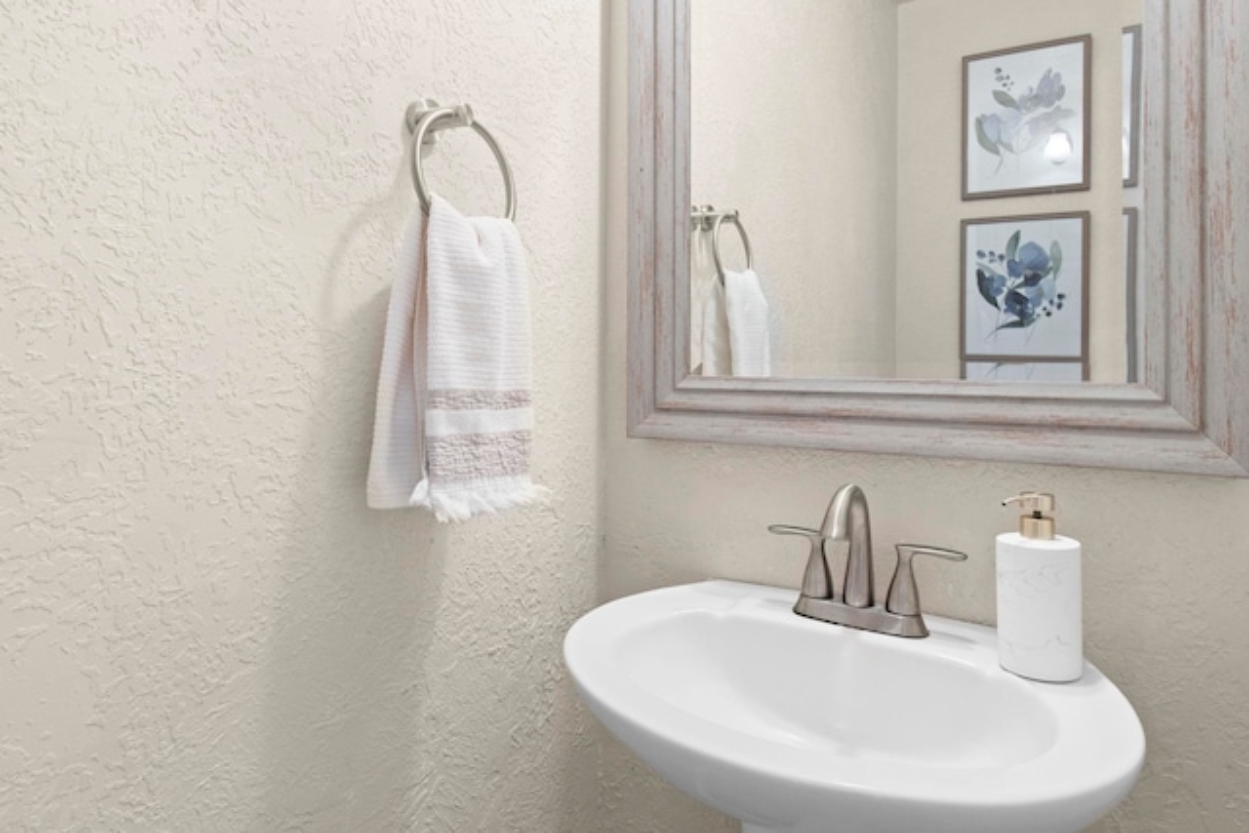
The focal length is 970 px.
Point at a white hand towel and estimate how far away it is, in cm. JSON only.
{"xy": [457, 371], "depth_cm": 98.7}
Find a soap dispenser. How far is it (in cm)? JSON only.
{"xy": [1039, 595], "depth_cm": 91.3}
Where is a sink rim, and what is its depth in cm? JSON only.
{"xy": [861, 775], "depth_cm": 73.6}
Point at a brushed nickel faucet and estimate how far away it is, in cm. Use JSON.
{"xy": [859, 572], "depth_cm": 107.2}
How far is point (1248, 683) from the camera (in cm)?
94.0
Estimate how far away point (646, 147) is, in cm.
128.6
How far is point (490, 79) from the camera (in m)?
1.137
